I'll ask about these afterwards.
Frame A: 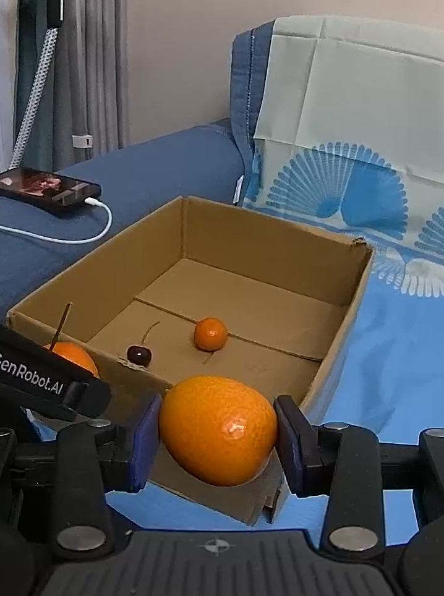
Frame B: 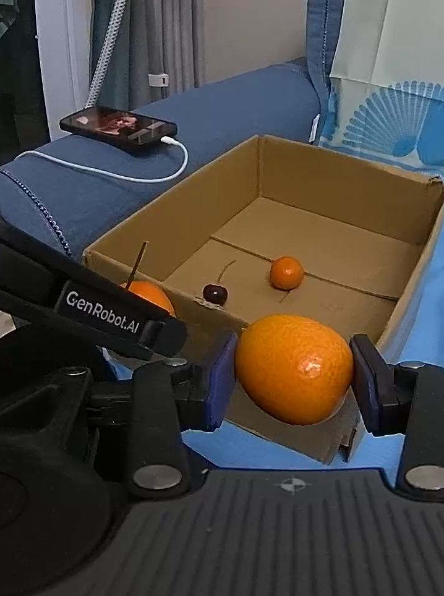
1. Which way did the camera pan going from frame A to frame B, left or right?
left
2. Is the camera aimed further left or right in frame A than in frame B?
right
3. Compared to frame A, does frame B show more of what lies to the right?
no
